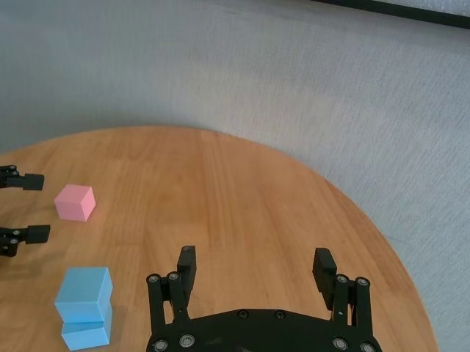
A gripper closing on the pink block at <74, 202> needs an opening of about 4.4cm.
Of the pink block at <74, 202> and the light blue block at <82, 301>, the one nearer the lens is the light blue block.
